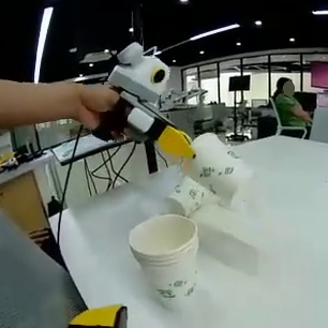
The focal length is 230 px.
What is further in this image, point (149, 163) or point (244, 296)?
point (149, 163)

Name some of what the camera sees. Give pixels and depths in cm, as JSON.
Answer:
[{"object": "held cup", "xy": [219, 168], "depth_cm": 26.1}]

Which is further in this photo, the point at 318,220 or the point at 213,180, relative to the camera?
the point at 318,220

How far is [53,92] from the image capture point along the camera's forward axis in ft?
0.983

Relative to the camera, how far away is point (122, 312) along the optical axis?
9.5 centimetres

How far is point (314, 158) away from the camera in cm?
72.0

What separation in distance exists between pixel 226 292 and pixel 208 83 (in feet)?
18.799

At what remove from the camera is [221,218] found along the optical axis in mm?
417

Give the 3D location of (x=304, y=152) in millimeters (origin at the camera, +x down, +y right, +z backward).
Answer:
(-64, 574, -807)

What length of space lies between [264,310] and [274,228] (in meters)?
0.181

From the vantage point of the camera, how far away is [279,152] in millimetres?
836

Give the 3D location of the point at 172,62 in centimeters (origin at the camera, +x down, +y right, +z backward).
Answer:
(-292.1, 6.5, -609.7)

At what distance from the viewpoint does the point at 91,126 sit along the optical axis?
335 millimetres

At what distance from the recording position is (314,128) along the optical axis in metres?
1.007

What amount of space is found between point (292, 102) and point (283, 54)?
368.5 centimetres

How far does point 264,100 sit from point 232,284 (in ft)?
16.871

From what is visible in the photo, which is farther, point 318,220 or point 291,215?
point 291,215

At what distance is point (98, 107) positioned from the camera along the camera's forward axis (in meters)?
0.318
